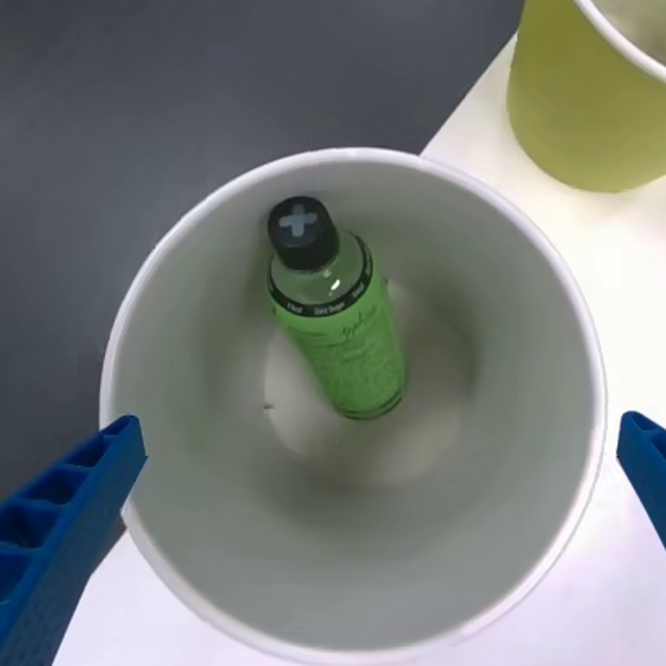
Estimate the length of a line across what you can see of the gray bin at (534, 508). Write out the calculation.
Real span ≈ 20.7 cm
Edge pixels: (296, 155), (413, 656)
Span in pixels = √((413 − 296)² + (656 − 155)²) = 514 px
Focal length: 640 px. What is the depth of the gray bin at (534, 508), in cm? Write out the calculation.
Distance from the camera = focal length × real span ÷ span in pixels = 640 × 20.7 ÷ 514 = 25.8 cm
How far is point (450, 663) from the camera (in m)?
0.45
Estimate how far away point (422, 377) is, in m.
0.48
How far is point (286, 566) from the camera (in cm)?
30.5
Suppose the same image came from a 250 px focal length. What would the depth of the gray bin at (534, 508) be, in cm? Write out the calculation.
Distance from the camera = focal length × real span ÷ span in pixels = 250 × 20.7 ÷ 514 = 10.1 cm
